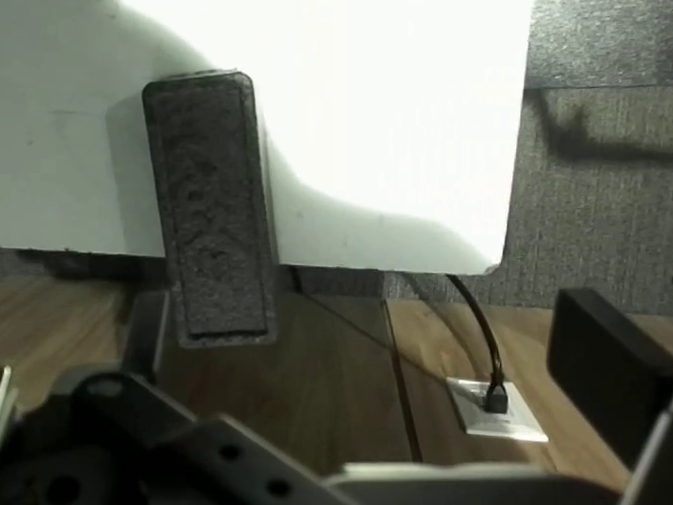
**Question:** How far does the camera sit from the flat white rectangular platform at pixel [11, 138]?
**Answer:** 12.9 in

**Question:** Find the depth of the spot at [389, 258].
**Answer:** 13.3 in

**Question:** How far back from the lens is the spot at [130, 2]?
**Answer:** 12.3 in

**Question:** Estimate how far from the lens the spot at [637, 212] is.
**Answer:** 49.7 in

**Question:** farther from camera: the spot at [619, 127] or the spot at [210, 331]?
**Answer:** the spot at [619, 127]

**Question:** what is distance of the spot at [488, 208] to the camera
**Answer:** 13.1 in

**Question:** The spot at [53, 7] closer than 30 in to the lens? Write 1 for yes and 0 for no.
**Answer:** 1

